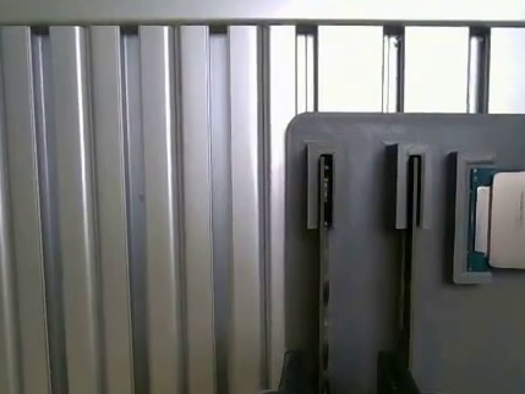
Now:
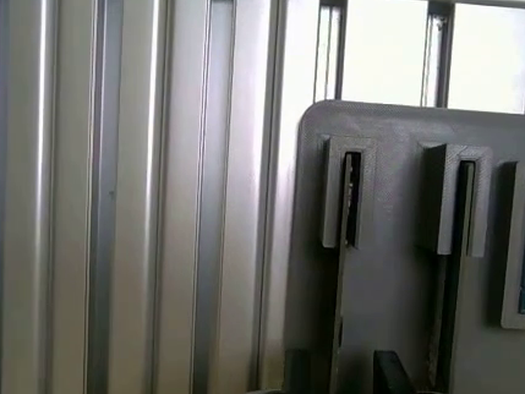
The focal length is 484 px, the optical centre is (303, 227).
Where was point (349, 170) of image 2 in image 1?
[324, 169]
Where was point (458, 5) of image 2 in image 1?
[407, 27]
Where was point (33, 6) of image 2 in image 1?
[69, 54]
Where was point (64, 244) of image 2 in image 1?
[107, 240]
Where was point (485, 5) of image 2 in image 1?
[428, 26]
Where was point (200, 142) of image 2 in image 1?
[208, 152]
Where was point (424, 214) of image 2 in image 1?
[388, 198]
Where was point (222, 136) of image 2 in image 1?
[225, 146]
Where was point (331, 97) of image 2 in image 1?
[310, 109]
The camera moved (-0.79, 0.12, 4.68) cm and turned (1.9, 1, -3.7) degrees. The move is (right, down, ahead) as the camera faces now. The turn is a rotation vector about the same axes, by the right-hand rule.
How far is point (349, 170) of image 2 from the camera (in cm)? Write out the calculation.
Same point in image 1: (324, 169)
Lens distortion: small
Without the rotation = (324, 169) rotated by (-1.9, -1, 3.7) degrees = (319, 186)
Shift in x = 319 − 349 = -30 px
Pixels from centre = 319 − 303 = 16 px
Depth = (focal length × move right − pixels from centre × move ahead) / shift = (484 × (-0.79) − 16 × 4.68) / (-30) = (-382.36 − 74.88) / (-30) = -457.24 / (-30) = 15.2 cm
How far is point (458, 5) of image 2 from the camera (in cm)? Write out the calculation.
Same point in image 1: (407, 27)
Lens distortion: small
Without the rotation = (407, 27) rotated by (-1.9, -1, 3.7) degrees = (409, 53)
Shift in x = 409 − 458 = -49 px
Pixels from centre = 409 − 303 = 106 px
Depth = (focal length × move right − pixels from centre × move ahead) / shift = (484 × (-0.79) − 106 × 4.68) / (-49) = (-382.36 − 496.08) / (-49) = -878.44 / (-49) = 17.9 cm
